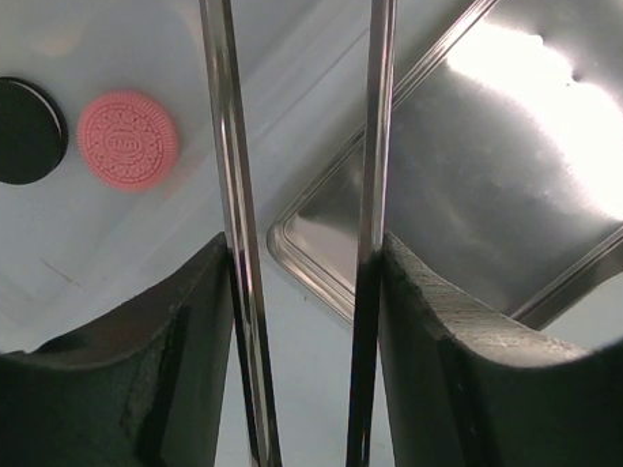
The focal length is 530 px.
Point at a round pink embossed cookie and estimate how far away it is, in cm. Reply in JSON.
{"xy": [125, 132], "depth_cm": 22.5}
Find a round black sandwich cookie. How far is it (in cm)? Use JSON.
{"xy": [11, 128], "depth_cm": 22.5}
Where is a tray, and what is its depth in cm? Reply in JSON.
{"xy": [567, 123], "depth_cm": 20.8}
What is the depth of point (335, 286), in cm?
24.8
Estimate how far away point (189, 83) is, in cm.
22.1
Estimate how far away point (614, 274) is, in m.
0.228
